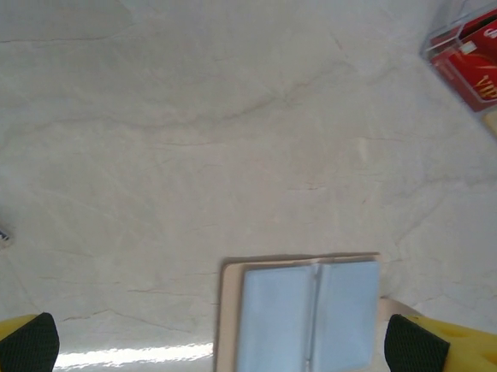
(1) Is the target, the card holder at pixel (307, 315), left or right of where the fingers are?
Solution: right
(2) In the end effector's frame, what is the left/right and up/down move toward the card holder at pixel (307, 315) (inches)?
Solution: Go 2.8 in right and 4.9 in down.
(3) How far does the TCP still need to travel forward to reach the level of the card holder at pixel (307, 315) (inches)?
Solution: Still 5.3 in.
